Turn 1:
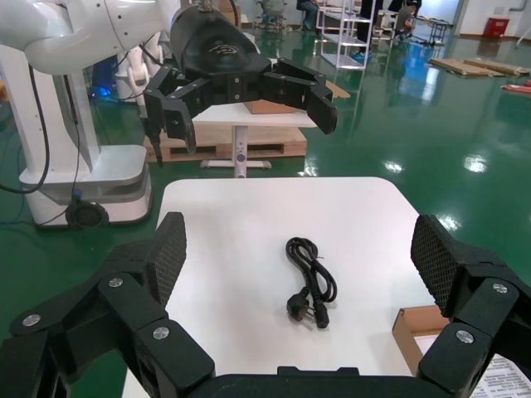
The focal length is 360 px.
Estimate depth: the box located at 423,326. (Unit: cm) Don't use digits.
Fifty-two centimetres.
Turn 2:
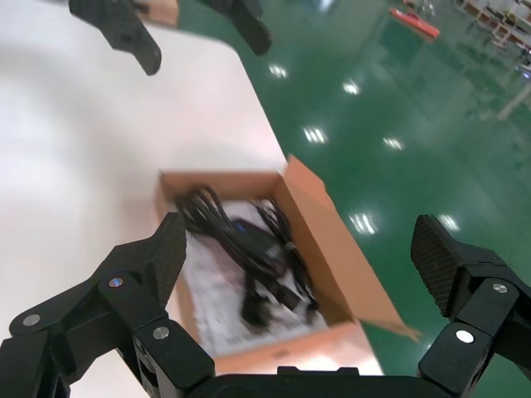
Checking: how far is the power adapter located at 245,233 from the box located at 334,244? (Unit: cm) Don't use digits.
Twelve centimetres.
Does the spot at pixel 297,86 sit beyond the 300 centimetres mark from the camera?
No.
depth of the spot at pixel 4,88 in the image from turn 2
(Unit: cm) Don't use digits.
Fifty-three centimetres.
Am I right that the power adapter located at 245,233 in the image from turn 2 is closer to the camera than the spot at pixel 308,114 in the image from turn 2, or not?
Yes.
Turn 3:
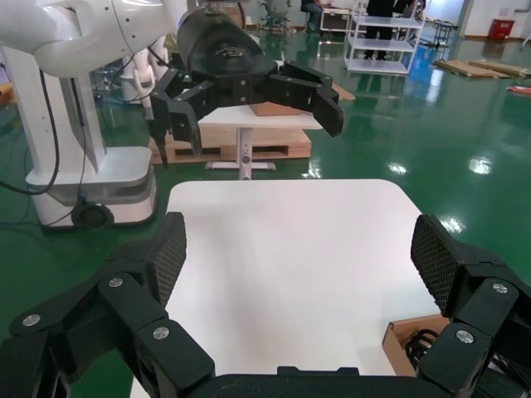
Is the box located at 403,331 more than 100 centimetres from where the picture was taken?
No.
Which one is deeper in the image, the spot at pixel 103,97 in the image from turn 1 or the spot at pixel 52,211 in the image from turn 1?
The spot at pixel 103,97 in the image from turn 1.
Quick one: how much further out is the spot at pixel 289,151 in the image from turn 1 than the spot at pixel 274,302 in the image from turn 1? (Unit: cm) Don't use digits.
One hundred ninety-seven centimetres.
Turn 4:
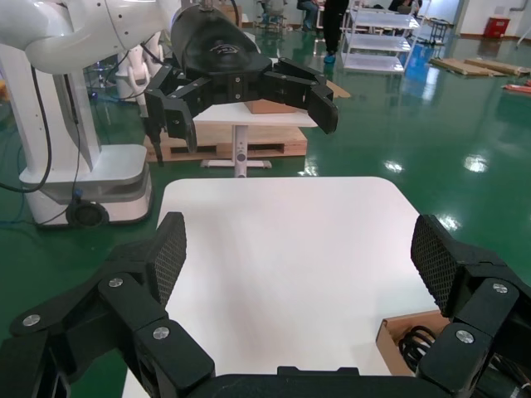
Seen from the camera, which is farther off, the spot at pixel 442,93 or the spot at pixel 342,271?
The spot at pixel 442,93.
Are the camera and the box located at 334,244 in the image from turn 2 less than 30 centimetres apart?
No.
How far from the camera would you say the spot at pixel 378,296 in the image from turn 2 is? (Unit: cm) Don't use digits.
Forty-nine centimetres.
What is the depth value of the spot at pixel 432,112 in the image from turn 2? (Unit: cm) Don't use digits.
Two hundred sixty-four centimetres.
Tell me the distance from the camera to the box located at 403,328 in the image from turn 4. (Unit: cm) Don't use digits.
Fifty centimetres.
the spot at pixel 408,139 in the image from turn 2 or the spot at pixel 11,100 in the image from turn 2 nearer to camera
The spot at pixel 11,100 in the image from turn 2.
